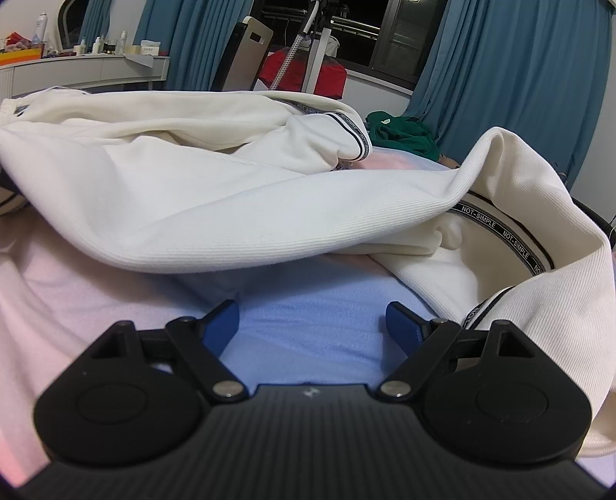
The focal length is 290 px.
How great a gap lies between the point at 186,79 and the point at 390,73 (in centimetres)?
139.1

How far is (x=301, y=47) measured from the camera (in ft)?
3.417

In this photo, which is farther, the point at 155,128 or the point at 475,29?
the point at 475,29

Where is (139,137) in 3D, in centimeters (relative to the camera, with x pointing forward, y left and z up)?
(23.7, 17.6, 11.0)

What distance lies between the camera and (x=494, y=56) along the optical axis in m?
1.232

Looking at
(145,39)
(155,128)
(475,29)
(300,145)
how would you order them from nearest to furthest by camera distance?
(155,128), (300,145), (475,29), (145,39)

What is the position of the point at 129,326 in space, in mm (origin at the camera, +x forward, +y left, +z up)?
(77, 60, -26)

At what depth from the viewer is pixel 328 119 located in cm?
41.3

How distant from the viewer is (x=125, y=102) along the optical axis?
0.266 metres

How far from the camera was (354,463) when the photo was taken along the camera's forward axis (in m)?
0.039

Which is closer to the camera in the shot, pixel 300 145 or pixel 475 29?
pixel 300 145

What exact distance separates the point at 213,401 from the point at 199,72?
211.3 cm

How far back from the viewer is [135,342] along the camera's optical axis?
0.233 ft

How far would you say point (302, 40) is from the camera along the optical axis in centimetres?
103.1

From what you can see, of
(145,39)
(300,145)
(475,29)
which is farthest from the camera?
(145,39)

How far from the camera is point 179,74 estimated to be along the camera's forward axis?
159.9cm

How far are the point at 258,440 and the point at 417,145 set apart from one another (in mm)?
1517

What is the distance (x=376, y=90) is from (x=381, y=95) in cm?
4.2

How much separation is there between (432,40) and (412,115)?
0.603 meters

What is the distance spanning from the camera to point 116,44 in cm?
125.9

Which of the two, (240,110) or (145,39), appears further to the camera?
(145,39)

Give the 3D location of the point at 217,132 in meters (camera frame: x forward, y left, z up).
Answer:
(0.301, 0.112, 0.132)

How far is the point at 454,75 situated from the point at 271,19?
133.9 cm
